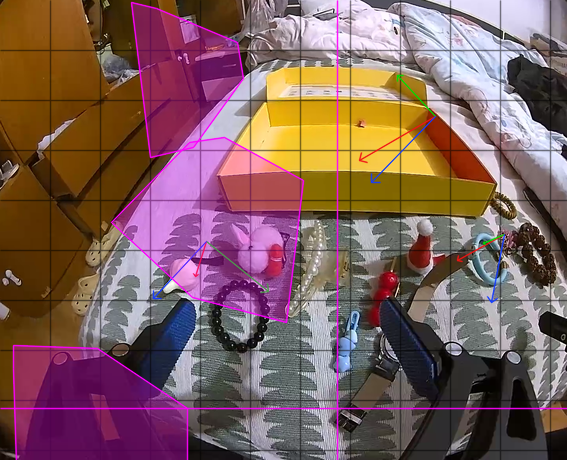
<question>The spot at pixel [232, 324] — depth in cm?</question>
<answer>21.4</answer>
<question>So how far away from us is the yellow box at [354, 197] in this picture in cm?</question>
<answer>25.6</answer>
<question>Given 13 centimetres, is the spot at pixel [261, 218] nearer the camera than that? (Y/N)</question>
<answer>N</answer>
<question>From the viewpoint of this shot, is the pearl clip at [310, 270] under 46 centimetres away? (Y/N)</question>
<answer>Y</answer>
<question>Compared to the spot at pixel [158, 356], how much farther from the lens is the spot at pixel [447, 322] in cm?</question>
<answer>11.4</answer>
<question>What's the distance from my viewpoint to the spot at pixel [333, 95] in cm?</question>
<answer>42.5</answer>
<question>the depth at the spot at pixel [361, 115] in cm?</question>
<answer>41.5</answer>
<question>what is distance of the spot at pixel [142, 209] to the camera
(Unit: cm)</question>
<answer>36.1</answer>
